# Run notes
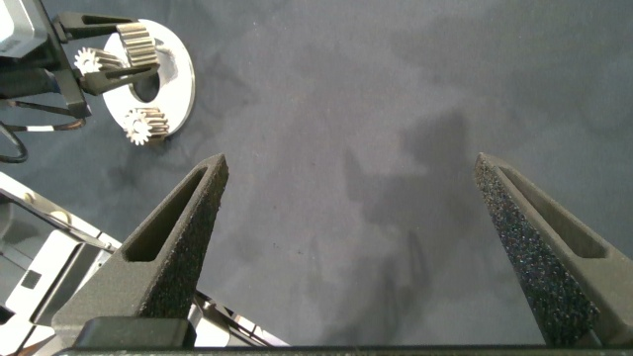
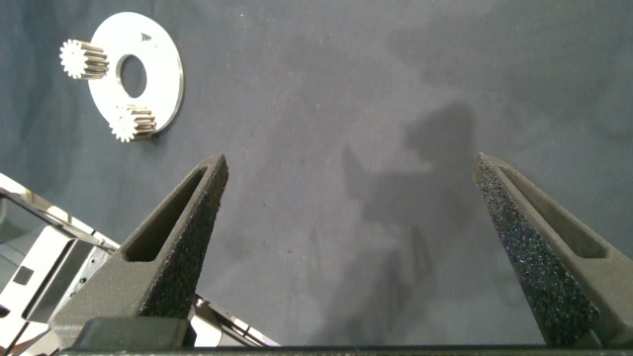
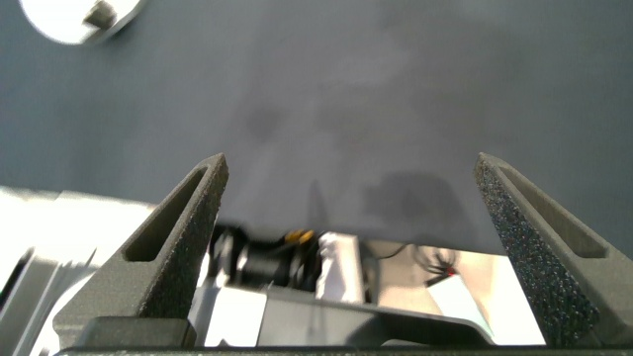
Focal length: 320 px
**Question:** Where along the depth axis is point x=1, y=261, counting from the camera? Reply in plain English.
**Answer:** The depth is 38.7 centimetres.

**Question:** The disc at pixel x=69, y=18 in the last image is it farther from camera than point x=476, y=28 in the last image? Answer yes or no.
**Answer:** Yes

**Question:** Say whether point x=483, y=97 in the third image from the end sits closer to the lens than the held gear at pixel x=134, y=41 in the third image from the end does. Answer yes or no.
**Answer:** Yes

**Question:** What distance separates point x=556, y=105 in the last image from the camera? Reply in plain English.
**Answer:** Point x=556, y=105 in the last image sits about 22.6 centimetres away.

